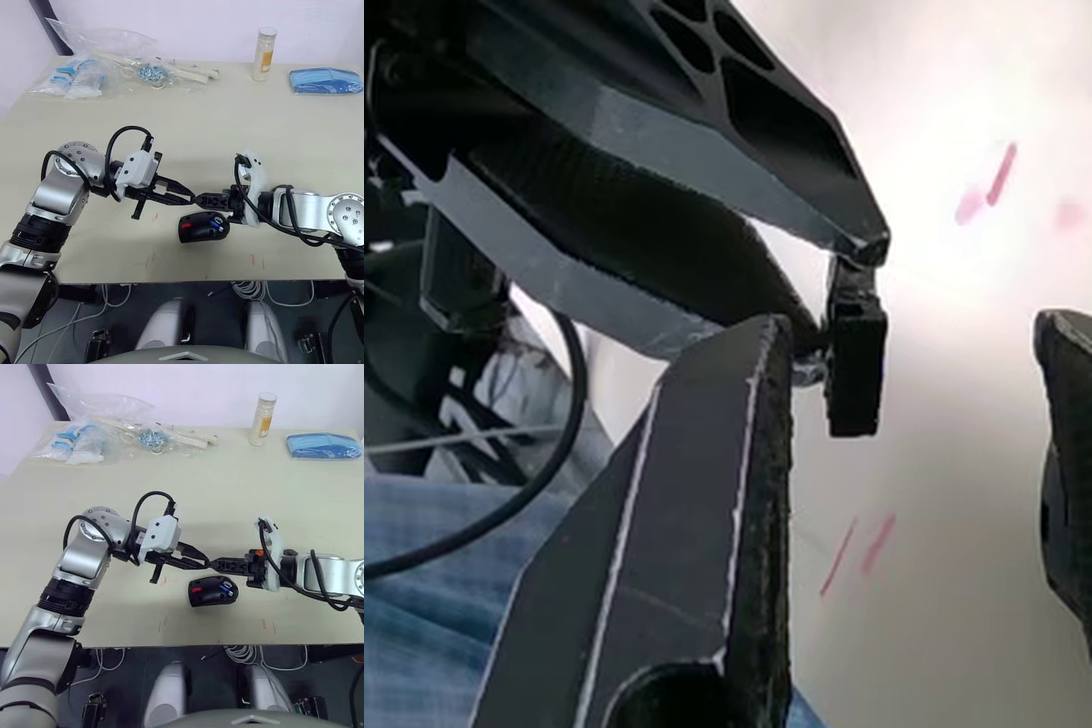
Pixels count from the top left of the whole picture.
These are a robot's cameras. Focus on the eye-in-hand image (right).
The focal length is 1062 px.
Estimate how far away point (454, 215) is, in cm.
13.3
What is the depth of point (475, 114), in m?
0.13
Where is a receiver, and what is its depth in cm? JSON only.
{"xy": [848, 369], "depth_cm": 10.4}
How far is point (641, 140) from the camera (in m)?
0.11
